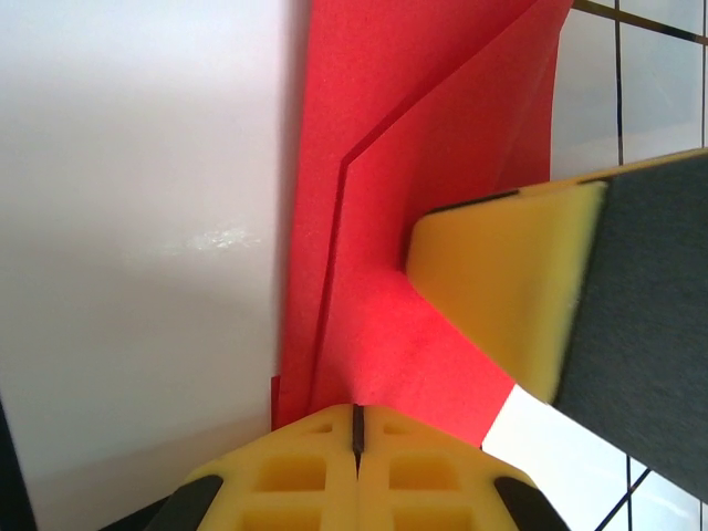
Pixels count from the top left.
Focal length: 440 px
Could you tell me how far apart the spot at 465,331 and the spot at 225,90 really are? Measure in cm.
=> 6.1
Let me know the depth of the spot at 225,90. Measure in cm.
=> 7.5
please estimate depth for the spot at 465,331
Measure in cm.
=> 8.1
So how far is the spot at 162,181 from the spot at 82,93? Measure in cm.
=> 1.6
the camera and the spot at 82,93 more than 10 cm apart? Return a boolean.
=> False
